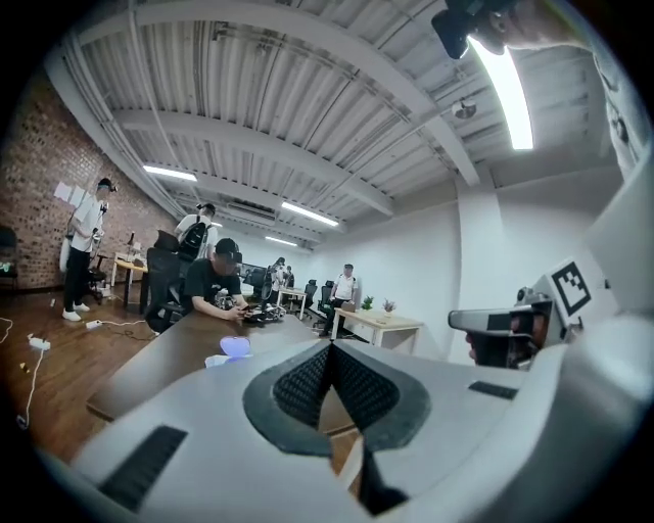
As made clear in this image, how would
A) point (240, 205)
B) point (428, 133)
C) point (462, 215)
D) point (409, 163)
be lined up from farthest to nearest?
point (240, 205)
point (409, 163)
point (462, 215)
point (428, 133)

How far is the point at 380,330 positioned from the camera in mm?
1572

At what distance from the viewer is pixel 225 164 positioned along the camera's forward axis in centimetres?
244.5

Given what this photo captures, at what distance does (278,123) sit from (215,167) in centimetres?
196.8

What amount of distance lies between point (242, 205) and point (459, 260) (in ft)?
16.20

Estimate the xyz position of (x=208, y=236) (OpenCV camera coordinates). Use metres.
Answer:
(-1.549, -0.332, 1.679)

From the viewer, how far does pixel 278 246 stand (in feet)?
17.59

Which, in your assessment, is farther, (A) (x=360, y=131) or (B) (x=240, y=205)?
(B) (x=240, y=205)

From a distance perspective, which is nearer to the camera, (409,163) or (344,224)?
(409,163)

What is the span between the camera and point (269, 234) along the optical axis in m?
5.21

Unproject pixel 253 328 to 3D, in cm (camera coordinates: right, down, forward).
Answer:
(-45.4, 40.1, 83.4)

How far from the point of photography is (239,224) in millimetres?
4807

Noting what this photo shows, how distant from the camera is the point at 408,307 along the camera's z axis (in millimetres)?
2315

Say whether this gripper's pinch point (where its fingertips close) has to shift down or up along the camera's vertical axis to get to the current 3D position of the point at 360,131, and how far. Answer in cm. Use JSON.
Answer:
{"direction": "up", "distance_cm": 171.0}

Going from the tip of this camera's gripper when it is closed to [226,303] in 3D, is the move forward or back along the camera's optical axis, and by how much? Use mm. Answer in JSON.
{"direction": "forward", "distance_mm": 846}

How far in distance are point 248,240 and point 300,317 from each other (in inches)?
125.82

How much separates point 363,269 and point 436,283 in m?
1.67

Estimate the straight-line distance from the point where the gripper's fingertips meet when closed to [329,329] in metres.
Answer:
3.42

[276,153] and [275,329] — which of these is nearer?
[275,329]

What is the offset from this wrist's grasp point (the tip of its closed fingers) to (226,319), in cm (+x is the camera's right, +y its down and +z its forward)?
(-64.4, 30.1, 70.8)

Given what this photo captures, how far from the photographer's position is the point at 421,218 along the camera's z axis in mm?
2350

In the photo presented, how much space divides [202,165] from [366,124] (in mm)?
3309

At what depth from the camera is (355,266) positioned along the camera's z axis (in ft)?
12.13

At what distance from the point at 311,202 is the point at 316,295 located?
9.742ft

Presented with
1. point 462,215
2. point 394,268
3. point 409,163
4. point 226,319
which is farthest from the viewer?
point 394,268

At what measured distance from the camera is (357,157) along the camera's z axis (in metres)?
2.00

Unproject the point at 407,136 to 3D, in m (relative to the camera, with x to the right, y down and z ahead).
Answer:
(0.764, -1.237, 1.165)
